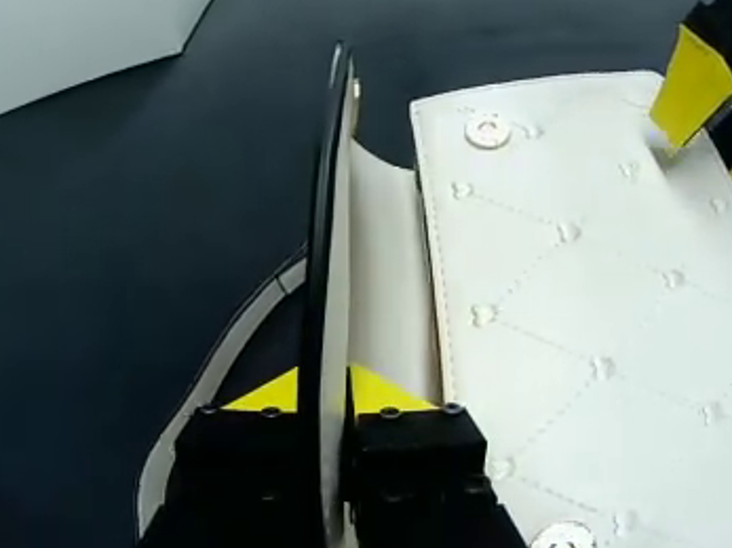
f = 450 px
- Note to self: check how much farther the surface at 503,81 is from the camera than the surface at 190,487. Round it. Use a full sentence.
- The difference in camera distance, the surface at 503,81 minus the surface at 190,487, is 0.19 m.
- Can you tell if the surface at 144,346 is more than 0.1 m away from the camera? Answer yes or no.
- Yes.
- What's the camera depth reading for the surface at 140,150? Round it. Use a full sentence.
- Seen from the camera, the surface at 140,150 lies at a depth of 0.29 m.
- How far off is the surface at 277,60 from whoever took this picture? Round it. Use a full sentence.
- The surface at 277,60 lies at roughly 0.32 m from the camera.
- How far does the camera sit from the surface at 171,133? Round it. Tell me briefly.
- The depth at the surface at 171,133 is 0.29 m.
